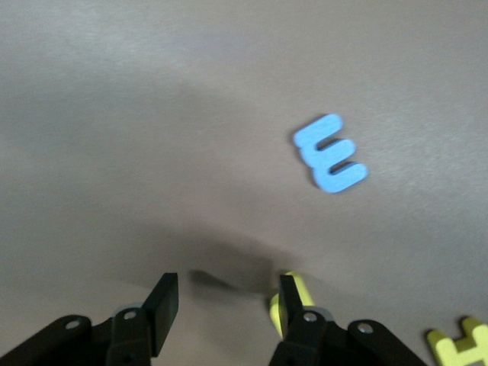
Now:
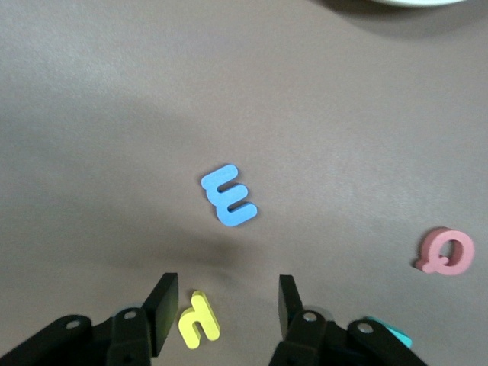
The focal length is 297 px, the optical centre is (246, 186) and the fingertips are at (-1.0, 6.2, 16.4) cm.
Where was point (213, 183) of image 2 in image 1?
[310, 139]
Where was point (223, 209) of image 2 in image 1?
[322, 171]
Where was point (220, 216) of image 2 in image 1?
[319, 180]
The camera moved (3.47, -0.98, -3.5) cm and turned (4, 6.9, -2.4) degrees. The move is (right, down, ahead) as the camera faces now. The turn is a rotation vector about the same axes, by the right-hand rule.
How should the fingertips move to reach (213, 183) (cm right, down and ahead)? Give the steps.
Same point in image 1: (310, 139)
Lens distortion: small
Without the rotation = (310, 139) rotated by (-4, -6.9, 2.4) degrees = (274, 163)
Disparity in x = 274 - 213 = 61 px
Pixels from centre = 274 - 246 = 28 px
Depth = (focal length * move right - pixels from centre * move ahead) / disparity = (297 * 3.47 - 28 * (-3.5)) / 61 = (1030.59 - (-98)) / 61 = 1128.59 / 61 = 18.5 cm
Right of the camera = (x - centre x) * depth / focal length = (213 - 246) * 18.5 / 297 = -2.1 cm
Down from the camera = (y - centre y) * depth / focal length = (183 - 186) * 18.5 / 297 = -0.2 cm
Offset = (right, down, depth) - fingertips = (-2.1, -0.2, 18.5) - (-1.0, 6.2, 16.4) = (-1.1, -6.4, 2.1) cm
Between the fingers? no
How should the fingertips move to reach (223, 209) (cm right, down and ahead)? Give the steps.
Same point in image 1: (322, 171)
Lens distortion: small
Without the rotation = (322, 171) rotated by (-4, -6.9, 2.4) degrees = (285, 194)
Disparity in x = 285 - 223 = 62 px
Pixels from centre = 285 - 246 = 39 px
Depth = (focal length * move right - pixels from centre * move ahead) / disparity = (297 * 3.47 - 39 * (-3.5)) / 62 = (1030.59 - (-136.5)) / 62 = 1167.09 / 62 = 18.8 cm
Right of the camera = (x - centre x) * depth / focal length = (223 - 246) * 18.8 / 297 = -1.5 cm
Down from the camera = (y - centre y) * depth / focal length = (209 - 186) * 18.8 / 297 = 1.5 cm
Offset = (right, down, depth) - fingertips = (-1.5, 1.5, 18.8) - (-1.0, 6.2, 16.4) = (-0.5, -4.7, 2.4) cm
Between the fingers? no
